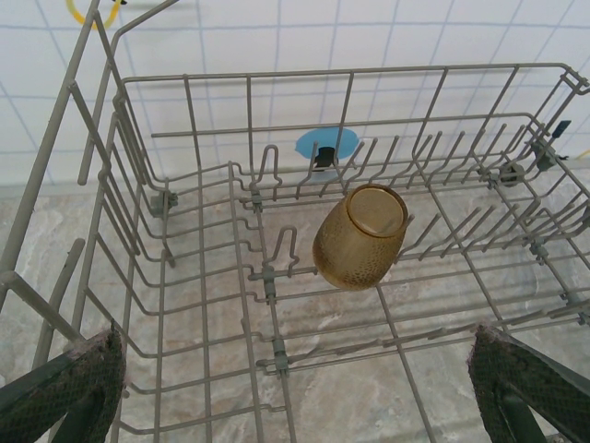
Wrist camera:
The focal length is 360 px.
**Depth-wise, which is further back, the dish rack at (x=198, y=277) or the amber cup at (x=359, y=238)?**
dish rack

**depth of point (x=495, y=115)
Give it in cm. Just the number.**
47.6

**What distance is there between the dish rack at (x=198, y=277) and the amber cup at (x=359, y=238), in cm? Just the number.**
19.8

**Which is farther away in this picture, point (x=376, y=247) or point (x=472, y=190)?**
point (x=472, y=190)

